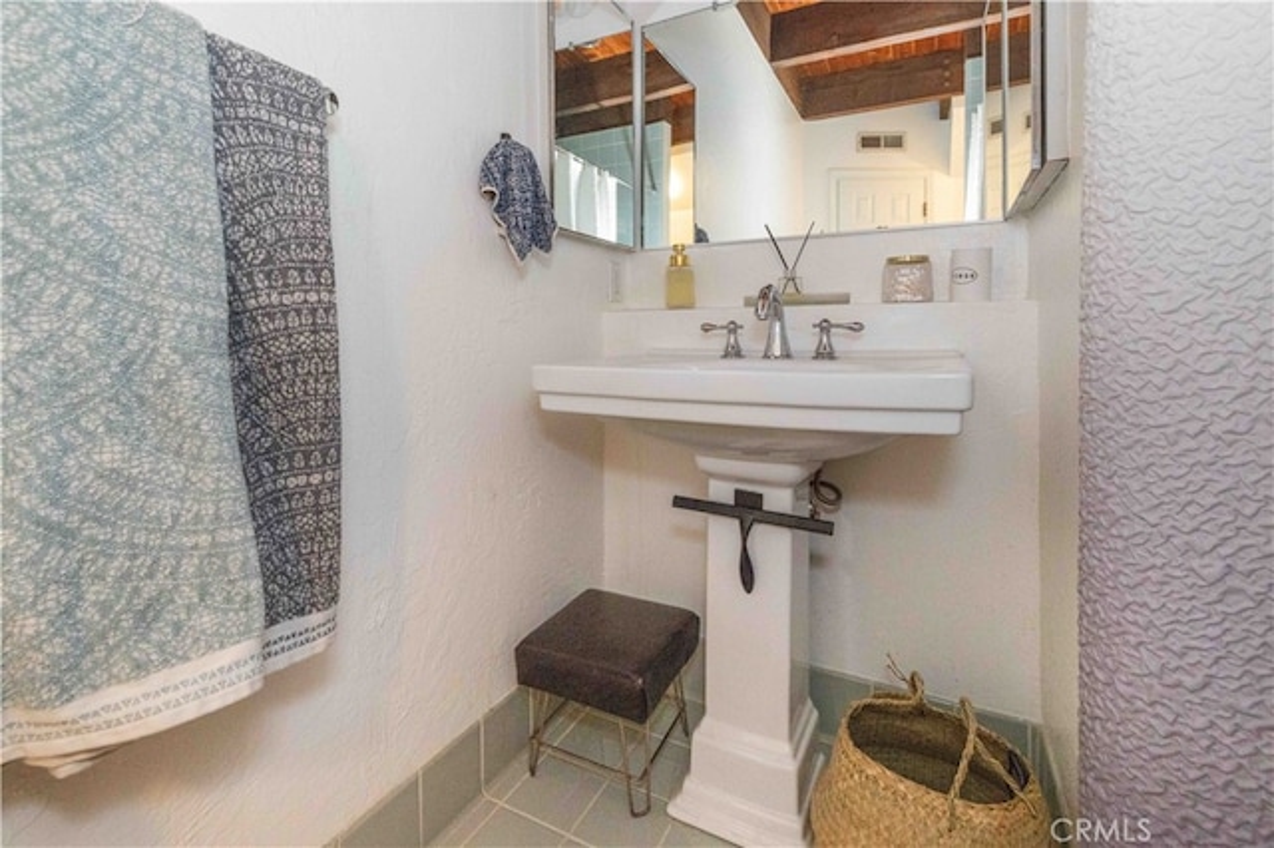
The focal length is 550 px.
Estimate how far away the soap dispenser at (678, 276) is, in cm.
132.8
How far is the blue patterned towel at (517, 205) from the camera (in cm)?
102.7
